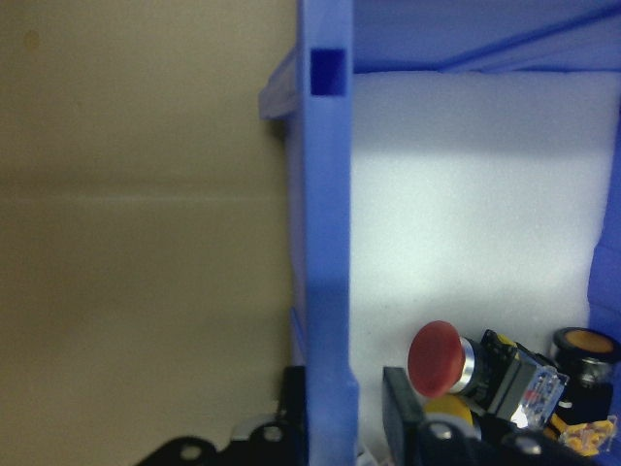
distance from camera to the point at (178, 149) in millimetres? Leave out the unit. 245
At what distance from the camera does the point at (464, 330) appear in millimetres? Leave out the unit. 281
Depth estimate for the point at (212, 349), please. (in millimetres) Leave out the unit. 273
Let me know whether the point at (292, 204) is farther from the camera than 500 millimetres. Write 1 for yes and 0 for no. 0
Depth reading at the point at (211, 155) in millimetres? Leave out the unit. 248
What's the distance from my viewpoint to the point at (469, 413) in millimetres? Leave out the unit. 232
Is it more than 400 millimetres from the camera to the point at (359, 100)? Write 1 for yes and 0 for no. 0
